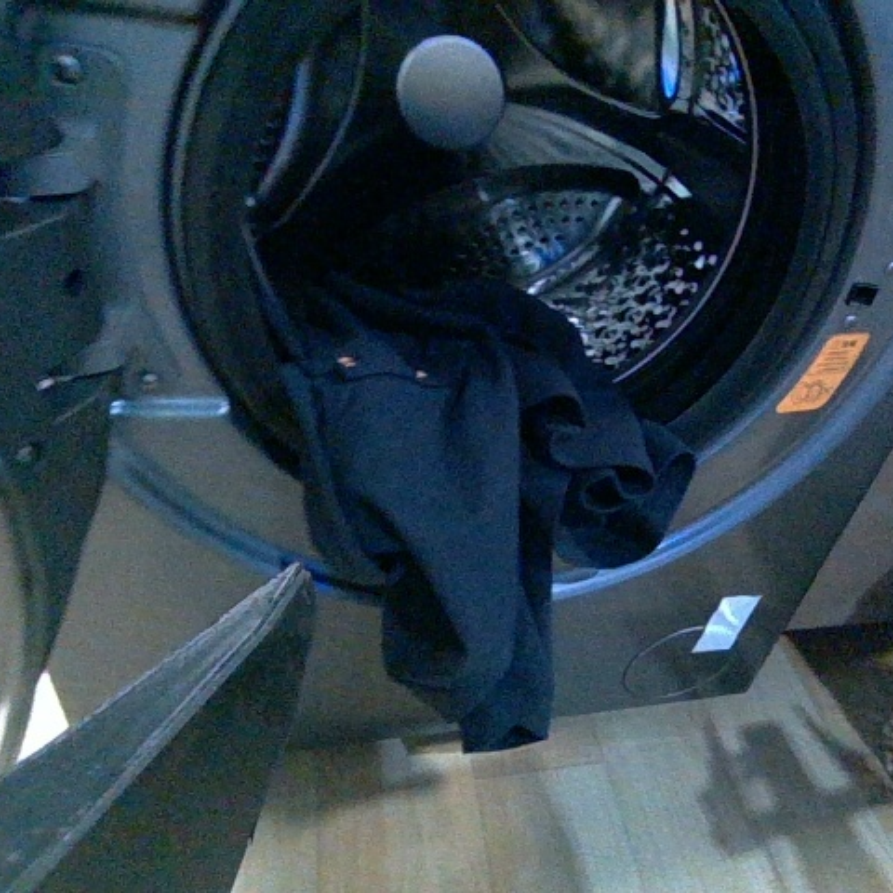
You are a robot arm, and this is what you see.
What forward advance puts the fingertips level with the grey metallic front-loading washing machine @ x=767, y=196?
0.382m
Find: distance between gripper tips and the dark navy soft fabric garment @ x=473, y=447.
0.285m
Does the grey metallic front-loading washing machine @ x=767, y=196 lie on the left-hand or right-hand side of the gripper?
right
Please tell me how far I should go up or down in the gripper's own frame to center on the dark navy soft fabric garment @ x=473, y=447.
down by 0.120m
